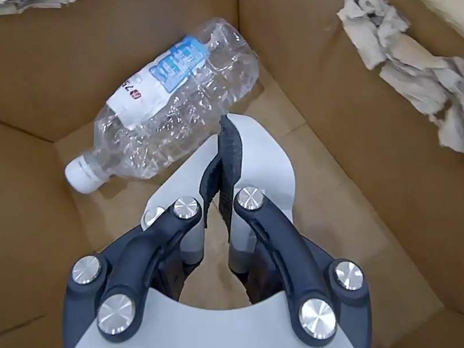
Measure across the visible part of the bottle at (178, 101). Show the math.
True size ~ 18.0 cm
Opposite edges: (70, 183), (249, 48)
Apparent size = sqrt((249 - 70)**2 + (183 - 48)**2) = 224 px
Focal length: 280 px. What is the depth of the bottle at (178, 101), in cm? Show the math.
Distance = focal length * true size / apparent size = 280 * 18.0 / 224 = 22.5 cm
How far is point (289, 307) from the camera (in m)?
0.061
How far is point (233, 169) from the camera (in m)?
0.105
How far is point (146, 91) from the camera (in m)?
0.218
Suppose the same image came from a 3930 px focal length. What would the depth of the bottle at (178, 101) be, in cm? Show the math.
Distance = focal length * true size / apparent size = 3930 * 18.0 / 224 = 315.8 cm
